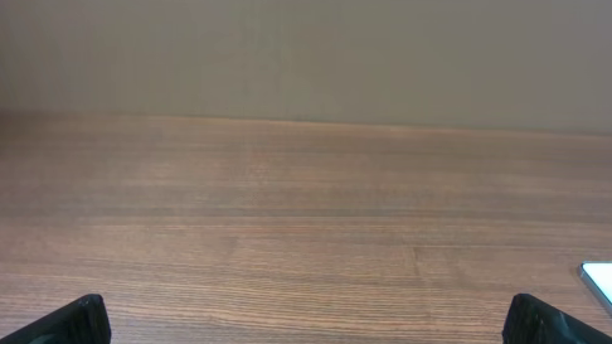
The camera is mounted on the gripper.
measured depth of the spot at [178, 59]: 59.3 cm
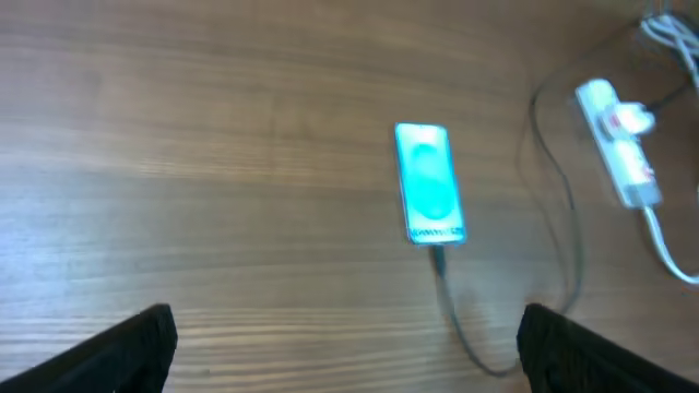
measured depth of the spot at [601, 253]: 48.3 cm
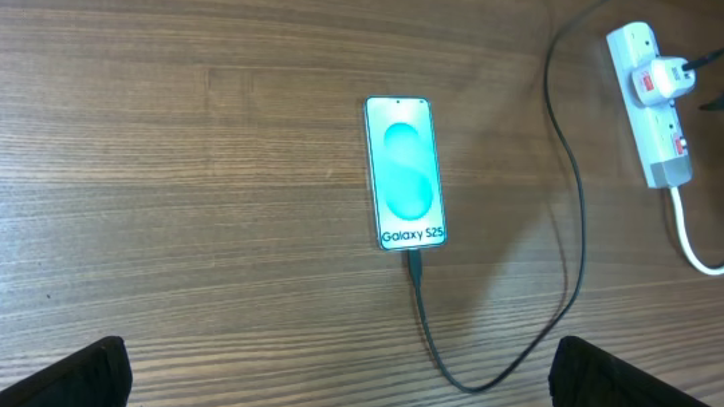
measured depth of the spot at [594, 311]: 49.2 cm
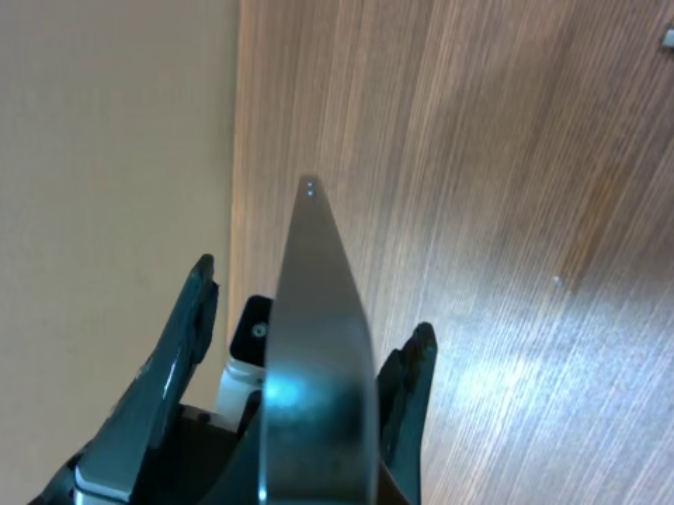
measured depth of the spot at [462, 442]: 41.7 cm
